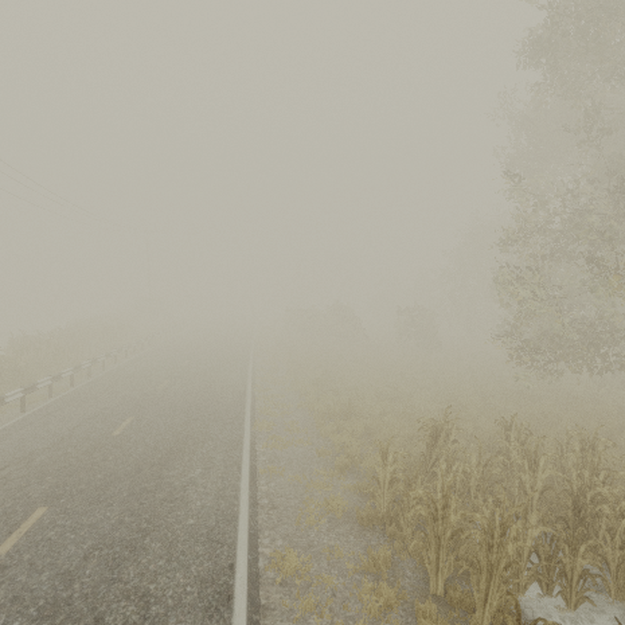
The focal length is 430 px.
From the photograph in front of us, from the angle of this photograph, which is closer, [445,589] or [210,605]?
[210,605]

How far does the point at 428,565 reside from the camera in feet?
20.1

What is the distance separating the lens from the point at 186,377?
67.5 ft

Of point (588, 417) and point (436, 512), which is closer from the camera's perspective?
point (436, 512)

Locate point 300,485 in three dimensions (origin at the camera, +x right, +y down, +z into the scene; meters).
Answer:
(-0.25, 3.91, 9.66)

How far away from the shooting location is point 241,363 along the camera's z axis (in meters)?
25.1

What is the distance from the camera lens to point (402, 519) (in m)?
7.46

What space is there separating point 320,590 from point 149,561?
2.62 meters

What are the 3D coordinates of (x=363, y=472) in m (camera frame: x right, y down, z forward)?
(1.26, 3.91, 10.39)

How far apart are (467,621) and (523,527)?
1.58m

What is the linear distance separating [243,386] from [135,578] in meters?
12.9

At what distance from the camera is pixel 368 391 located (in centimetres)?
1791

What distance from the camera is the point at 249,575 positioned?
6390mm

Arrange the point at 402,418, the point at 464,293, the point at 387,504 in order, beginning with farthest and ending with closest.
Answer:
1. the point at 464,293
2. the point at 402,418
3. the point at 387,504

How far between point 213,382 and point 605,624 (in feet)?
53.1

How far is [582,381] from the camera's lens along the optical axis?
20.8 metres

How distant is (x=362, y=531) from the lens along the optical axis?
779 centimetres

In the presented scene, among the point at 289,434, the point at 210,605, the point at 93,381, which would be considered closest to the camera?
the point at 210,605

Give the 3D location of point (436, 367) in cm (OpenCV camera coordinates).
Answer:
(681, 305, 2325)

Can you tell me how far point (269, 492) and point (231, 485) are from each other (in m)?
0.82

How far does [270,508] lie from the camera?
339 inches

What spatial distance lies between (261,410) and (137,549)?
27.9 ft

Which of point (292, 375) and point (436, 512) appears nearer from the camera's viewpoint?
point (436, 512)
